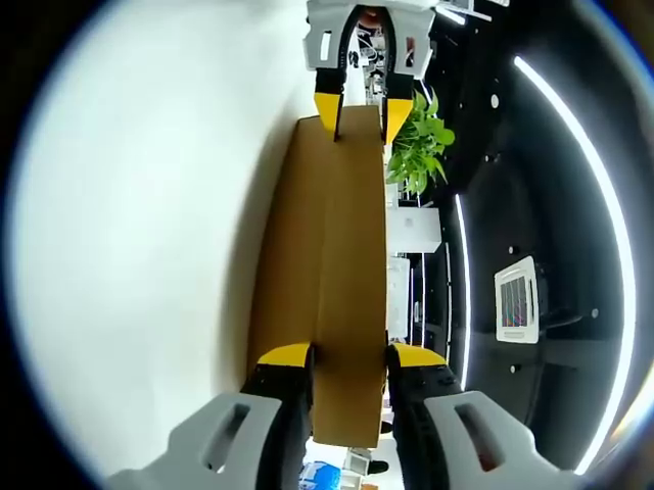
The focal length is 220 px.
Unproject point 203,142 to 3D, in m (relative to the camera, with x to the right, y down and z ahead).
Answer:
(-0.078, -0.060, 0.090)

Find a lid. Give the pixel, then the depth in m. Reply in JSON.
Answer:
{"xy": [327, 245], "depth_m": 0.138}

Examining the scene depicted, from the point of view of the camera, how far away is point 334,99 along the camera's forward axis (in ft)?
0.477

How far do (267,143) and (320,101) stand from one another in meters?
0.057

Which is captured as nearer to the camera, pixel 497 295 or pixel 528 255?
pixel 528 255

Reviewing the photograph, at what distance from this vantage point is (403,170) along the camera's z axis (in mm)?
696

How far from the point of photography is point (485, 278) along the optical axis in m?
2.903

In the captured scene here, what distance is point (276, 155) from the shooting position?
17.6cm

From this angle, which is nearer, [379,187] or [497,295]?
[379,187]

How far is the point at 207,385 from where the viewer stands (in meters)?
0.088

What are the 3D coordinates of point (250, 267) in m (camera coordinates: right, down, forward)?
(-0.068, 0.014, 0.146)

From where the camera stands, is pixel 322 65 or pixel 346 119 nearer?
pixel 322 65

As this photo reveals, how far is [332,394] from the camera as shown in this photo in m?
0.102

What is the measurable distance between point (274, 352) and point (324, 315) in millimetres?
38

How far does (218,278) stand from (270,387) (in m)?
0.074

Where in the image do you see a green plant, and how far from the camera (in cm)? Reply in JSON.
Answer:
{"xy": [420, 144], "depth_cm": 61.0}

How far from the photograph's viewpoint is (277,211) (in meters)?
0.161

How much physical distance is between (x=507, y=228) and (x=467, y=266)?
1.371 metres

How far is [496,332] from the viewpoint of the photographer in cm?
237.7
